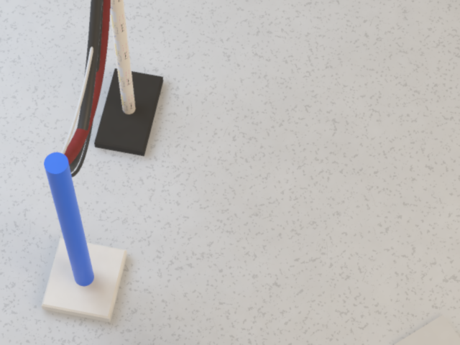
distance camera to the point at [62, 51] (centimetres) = 154
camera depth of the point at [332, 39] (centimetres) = 155
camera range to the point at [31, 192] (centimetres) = 145
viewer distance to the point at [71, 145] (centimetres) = 119
